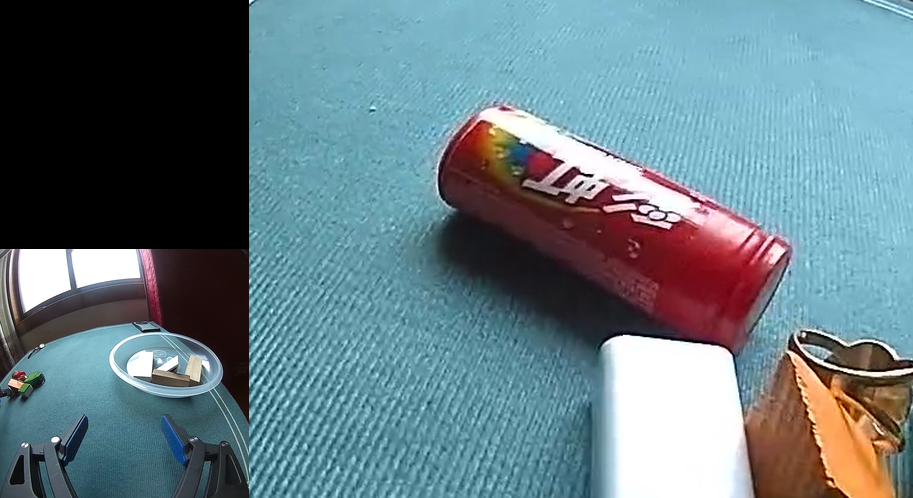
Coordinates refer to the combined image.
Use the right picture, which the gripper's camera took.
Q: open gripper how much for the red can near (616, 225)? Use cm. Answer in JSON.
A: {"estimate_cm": 3.1}
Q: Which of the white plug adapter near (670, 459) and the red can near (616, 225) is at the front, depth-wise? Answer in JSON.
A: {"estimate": "white plug adapter"}
